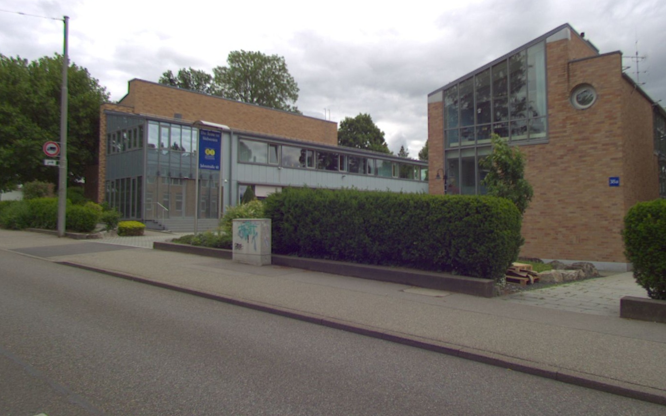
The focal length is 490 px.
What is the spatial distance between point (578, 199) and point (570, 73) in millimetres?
4362

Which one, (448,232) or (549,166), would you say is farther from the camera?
(549,166)

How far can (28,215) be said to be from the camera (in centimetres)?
2435

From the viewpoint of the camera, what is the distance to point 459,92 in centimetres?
2031

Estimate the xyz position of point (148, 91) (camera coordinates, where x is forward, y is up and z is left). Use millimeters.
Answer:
(33317, 7731, 12569)

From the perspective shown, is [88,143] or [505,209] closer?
[505,209]

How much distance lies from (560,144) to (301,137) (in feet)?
95.3

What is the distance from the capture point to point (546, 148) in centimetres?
1768

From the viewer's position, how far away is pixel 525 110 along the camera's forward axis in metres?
18.1

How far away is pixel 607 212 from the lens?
16337mm

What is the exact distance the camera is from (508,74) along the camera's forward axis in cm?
1877

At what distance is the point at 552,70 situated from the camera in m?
17.5

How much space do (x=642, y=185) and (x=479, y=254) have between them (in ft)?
43.3

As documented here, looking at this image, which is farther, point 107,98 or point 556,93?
point 107,98

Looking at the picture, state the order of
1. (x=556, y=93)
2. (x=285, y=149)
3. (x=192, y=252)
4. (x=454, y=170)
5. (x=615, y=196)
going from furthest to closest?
(x=285, y=149) → (x=454, y=170) → (x=556, y=93) → (x=615, y=196) → (x=192, y=252)

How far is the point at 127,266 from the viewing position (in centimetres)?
1105

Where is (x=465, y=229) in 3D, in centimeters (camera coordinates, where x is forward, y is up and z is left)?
(869, -37, -237)

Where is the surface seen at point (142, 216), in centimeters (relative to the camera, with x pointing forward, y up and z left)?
(2768, -43, 1064)

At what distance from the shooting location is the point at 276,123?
41796 mm

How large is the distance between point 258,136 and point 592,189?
22639 mm

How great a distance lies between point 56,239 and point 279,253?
1221cm

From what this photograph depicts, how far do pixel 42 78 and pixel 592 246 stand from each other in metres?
33.1

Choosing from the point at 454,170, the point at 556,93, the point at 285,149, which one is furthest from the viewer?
the point at 285,149
